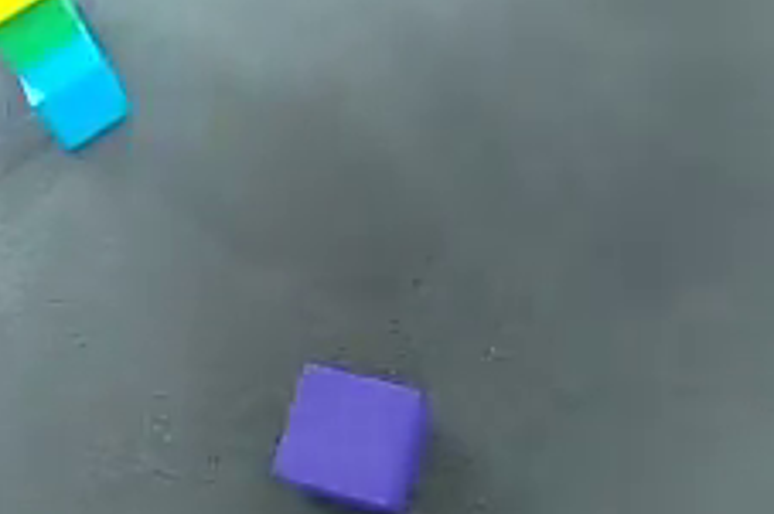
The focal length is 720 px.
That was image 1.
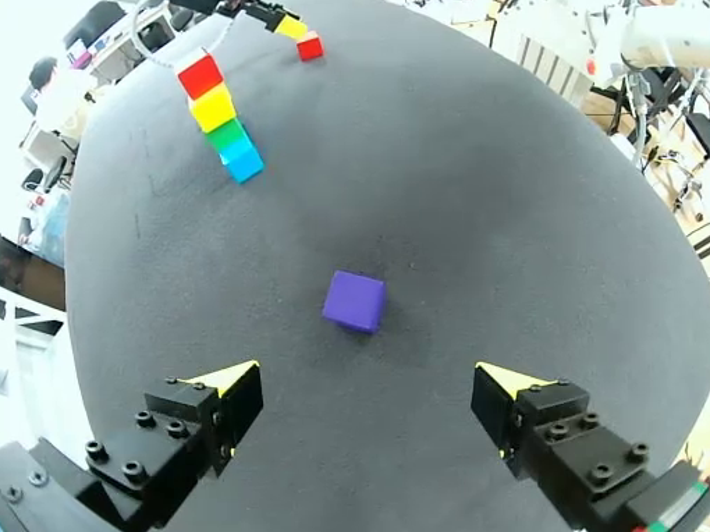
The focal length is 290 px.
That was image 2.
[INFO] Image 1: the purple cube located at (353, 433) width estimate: 3.4 cm
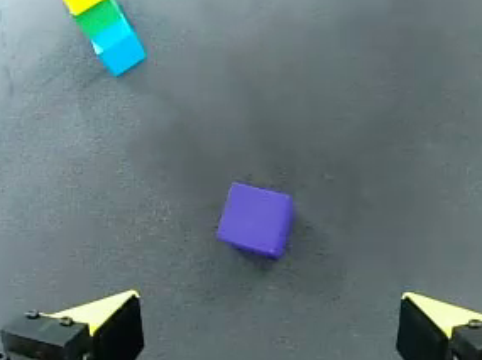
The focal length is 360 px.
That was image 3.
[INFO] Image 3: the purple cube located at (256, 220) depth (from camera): 17.3 cm
